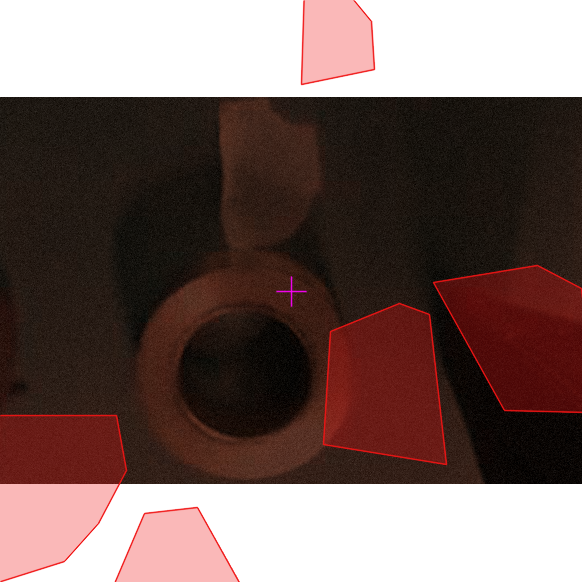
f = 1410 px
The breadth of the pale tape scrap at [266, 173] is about 10 mm.
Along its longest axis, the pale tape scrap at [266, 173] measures 15 mm.
